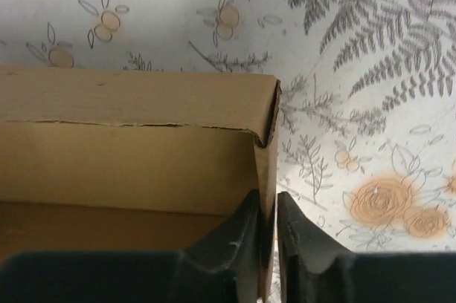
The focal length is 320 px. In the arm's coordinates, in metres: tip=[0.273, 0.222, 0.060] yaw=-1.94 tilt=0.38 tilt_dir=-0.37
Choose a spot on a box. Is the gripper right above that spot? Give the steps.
Box: pixel (101, 152)
Where the gripper would land: (269, 142)
Gap right in the picture ~ -0.087 m
Gap up in the picture ~ 0.010 m (as if seen from straight overhead; perspective puts the point's pixel below the landing spot)
Picture right, in the arm's axes = (cos(yaw), sin(yaw)) = (cos(-1.94), sin(-1.94)) = (-0.361, -0.933)
Picture up, in the arm's axes = (-sin(yaw), cos(yaw)) = (0.933, -0.361)
Move = gap right * picture right + gap up * picture up = -0.087 * (-0.361, -0.933) + 0.010 * (0.933, -0.361) = (0.041, 0.078) m
New position = tip + move = (0.273, 0.222) + (0.041, 0.078) = (0.314, 0.300) m
Distance to move = sqrt(0.041**2 + 0.078**2) = 0.088 m
Lined up (within 0.02 m)? 0.088 >= 0.02, so no
